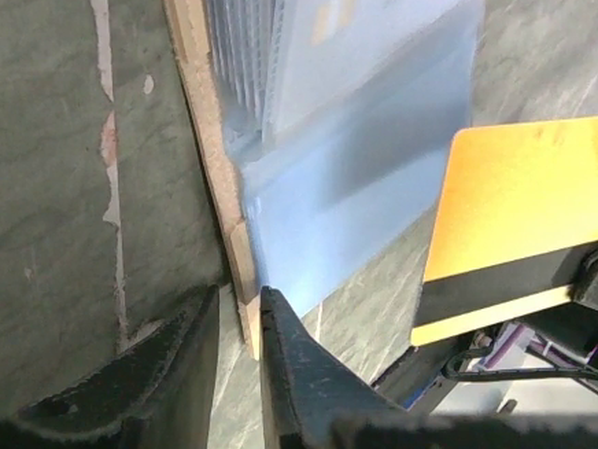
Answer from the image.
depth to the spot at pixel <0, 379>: 4.3 in
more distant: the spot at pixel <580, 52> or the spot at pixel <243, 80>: the spot at pixel <580, 52>
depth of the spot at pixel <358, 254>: 7.2 in
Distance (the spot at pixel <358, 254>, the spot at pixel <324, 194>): 1.5 in
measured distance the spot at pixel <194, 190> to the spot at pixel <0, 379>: 2.1 in
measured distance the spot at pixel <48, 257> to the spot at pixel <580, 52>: 11.9 in
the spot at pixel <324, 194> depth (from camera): 6.0 in
